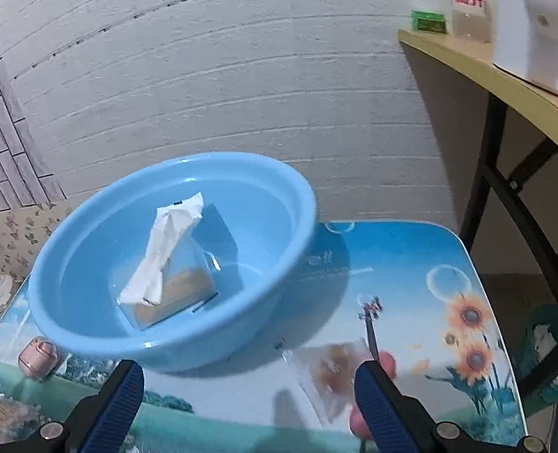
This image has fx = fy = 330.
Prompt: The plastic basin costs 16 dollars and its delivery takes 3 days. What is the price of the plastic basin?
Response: The plastic basin costs 16 dollars.

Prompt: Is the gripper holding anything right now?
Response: No, the gripper doesn't appear to be holding anything.

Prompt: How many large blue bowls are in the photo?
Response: Just one

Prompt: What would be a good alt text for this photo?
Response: A blue basin with a clear container inside sits tilted on a flower-printed tabletop in front of a white brick-patterned wall.

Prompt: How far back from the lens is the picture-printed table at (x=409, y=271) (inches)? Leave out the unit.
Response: 12.3

